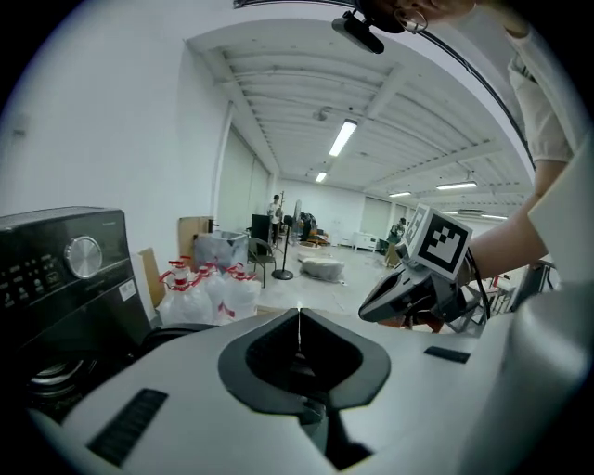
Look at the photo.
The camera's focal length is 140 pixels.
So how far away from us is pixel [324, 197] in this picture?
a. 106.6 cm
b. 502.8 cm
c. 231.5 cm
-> b
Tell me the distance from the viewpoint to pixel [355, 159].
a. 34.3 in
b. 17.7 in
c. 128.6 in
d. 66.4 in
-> c
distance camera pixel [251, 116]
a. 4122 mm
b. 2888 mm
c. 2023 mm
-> c
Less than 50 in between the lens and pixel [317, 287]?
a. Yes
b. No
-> b
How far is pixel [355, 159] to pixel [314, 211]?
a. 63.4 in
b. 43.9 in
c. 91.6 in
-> c
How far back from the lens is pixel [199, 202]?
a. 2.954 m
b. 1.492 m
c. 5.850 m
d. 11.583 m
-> b
